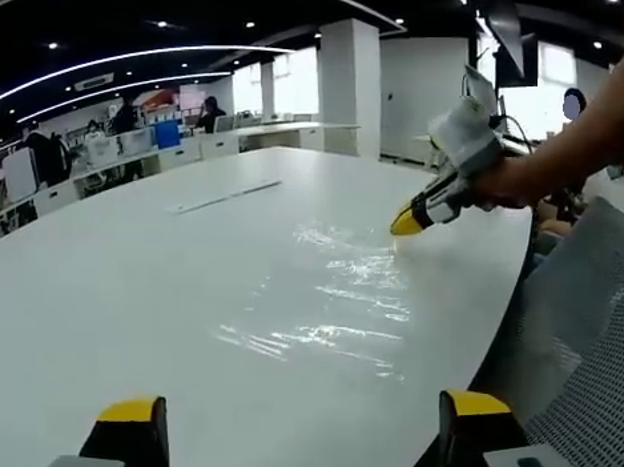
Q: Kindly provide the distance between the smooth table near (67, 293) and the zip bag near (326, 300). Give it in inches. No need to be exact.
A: 15 in
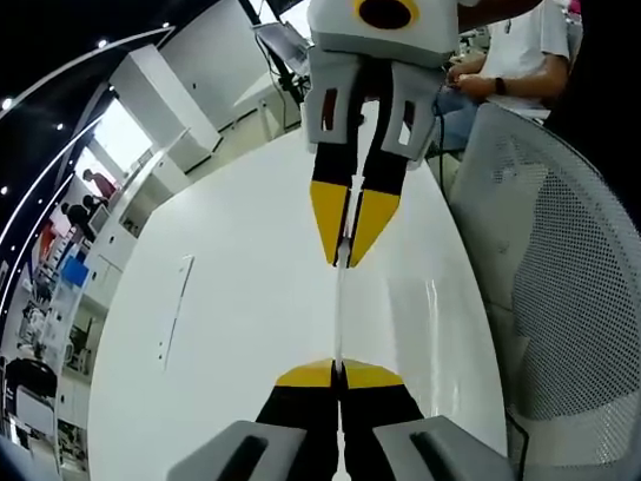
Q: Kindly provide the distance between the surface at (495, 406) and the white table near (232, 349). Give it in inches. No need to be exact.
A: 15 in
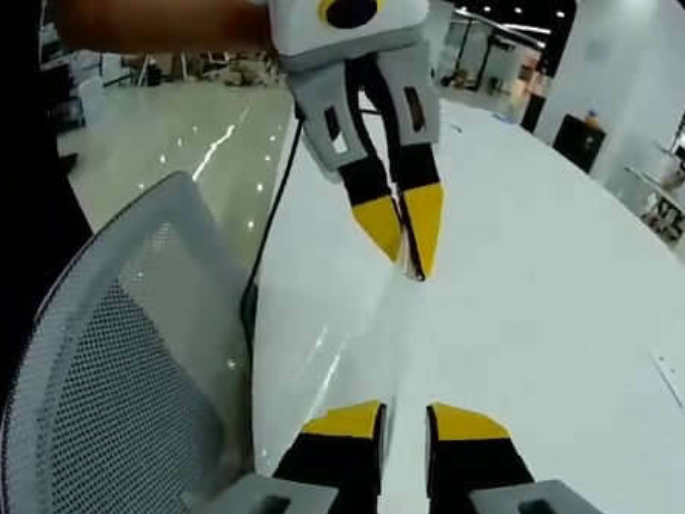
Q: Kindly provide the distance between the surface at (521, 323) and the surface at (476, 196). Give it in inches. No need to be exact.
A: 14 in
